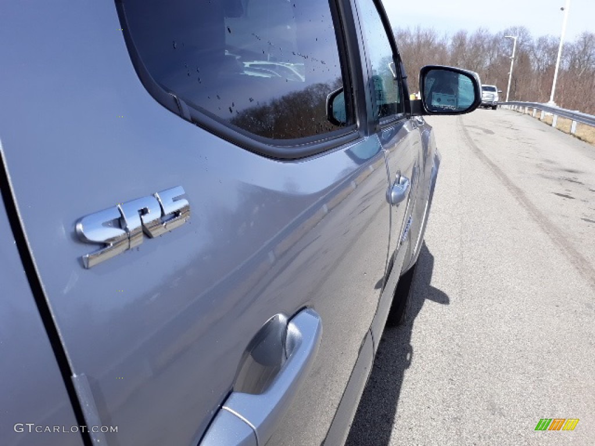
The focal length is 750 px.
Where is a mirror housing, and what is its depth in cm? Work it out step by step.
Location: (447, 91)
Edges: (410, 101), (480, 87)
Apparent size = √((480 − 410)² + (101 − 87)²) = 71 px
True size ≈ 25.0 cm
Distance = focal length × true size / apparent size = 750 × 25.0 / 71 = 264.1 cm
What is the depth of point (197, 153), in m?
1.15
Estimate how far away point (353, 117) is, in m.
1.89
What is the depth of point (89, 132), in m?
1.04
